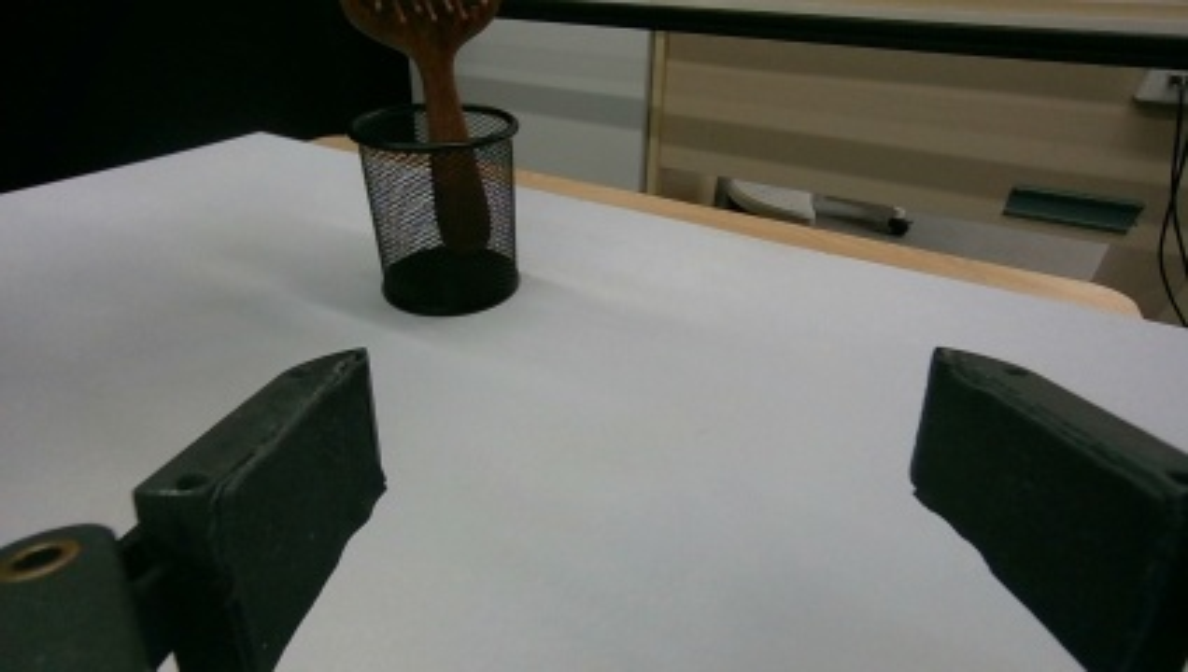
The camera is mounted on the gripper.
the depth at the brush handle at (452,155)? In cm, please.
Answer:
~29.8 centimeters
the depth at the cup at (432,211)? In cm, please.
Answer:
~31.1 centimeters
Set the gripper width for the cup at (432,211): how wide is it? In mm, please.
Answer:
~76 millimeters
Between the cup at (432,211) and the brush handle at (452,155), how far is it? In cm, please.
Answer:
~3.1 centimeters
